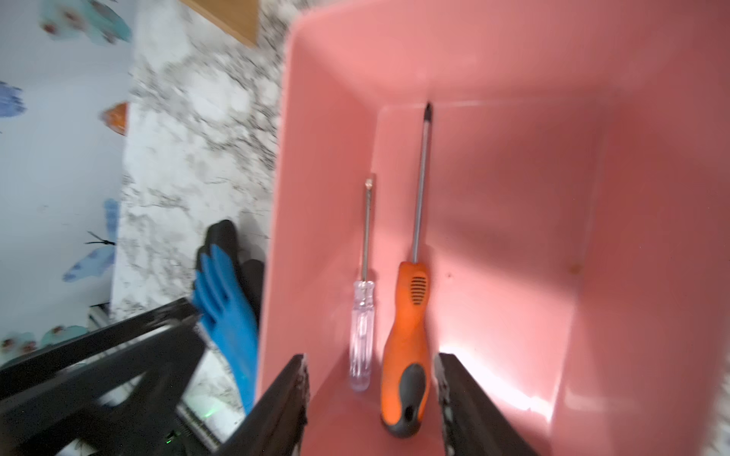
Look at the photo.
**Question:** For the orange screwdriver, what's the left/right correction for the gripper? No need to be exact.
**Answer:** Right 1 inch

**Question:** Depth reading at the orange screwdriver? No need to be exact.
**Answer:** Around 6 inches

